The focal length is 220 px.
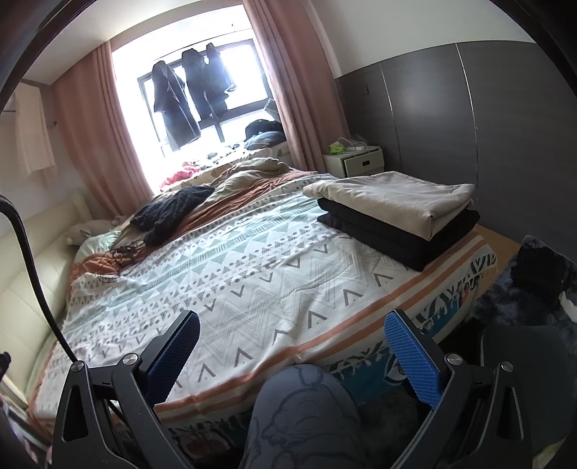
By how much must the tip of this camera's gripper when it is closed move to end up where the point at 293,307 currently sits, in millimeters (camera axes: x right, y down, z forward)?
(4, 85, 324)

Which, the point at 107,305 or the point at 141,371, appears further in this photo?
the point at 107,305

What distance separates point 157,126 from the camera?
6.961ft

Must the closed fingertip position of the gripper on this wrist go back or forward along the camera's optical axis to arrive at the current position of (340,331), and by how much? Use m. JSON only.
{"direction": "forward", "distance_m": 0.244}

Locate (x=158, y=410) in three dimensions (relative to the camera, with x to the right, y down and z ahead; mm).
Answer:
(-264, 322, 297)

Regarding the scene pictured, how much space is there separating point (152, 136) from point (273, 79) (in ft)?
5.67

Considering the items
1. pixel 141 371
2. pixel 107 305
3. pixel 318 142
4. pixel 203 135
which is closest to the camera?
pixel 141 371

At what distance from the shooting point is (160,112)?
1.58 m

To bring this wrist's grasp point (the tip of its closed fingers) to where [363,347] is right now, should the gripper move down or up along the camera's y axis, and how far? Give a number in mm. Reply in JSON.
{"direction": "down", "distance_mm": 136}

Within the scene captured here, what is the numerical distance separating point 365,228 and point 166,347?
0.53 metres

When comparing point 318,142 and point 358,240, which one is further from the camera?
point 318,142

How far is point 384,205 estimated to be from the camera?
17.23 inches

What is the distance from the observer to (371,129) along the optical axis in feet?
5.48

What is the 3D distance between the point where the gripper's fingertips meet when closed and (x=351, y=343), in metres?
0.28

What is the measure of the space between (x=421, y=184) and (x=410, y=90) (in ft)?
3.67

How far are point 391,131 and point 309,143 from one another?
71.7cm

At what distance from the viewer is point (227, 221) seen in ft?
3.42

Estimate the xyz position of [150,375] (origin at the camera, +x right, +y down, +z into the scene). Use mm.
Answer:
(-52, 47, 61)

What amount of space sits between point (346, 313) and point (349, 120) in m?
2.08

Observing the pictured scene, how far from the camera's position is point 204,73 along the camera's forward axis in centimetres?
163.0

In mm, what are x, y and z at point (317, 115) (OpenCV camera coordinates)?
(242, -1198, 1718)

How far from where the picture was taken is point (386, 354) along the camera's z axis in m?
0.39

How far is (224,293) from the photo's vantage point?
565 millimetres

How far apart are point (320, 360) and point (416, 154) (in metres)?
1.62

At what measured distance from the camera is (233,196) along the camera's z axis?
1265 millimetres

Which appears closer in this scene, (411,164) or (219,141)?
(411,164)

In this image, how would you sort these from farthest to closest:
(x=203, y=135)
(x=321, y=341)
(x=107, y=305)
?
(x=203, y=135)
(x=107, y=305)
(x=321, y=341)
